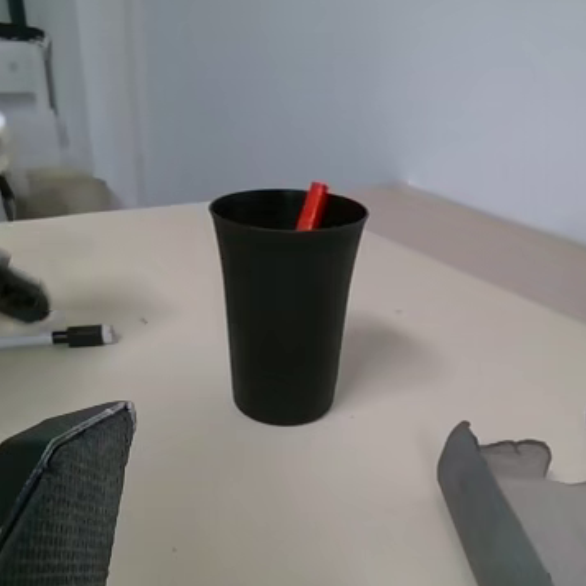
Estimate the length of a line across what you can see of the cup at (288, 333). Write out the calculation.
True span: about 12.6 cm
Opposite edges: (288, 191), (288, 424)
Apparent span = 424 - 191 = 233 px
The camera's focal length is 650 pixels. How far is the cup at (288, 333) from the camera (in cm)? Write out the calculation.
Depth = focal length * true span / apparent span = 650 * 12.6 / 233 = 35.2 cm
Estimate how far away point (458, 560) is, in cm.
27.1
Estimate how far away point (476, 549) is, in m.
0.26
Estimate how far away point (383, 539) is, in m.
0.28
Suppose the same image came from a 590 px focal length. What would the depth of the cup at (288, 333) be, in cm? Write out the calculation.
Depth = focal length * true span / apparent span = 590 * 12.6 / 233 = 31.9 cm
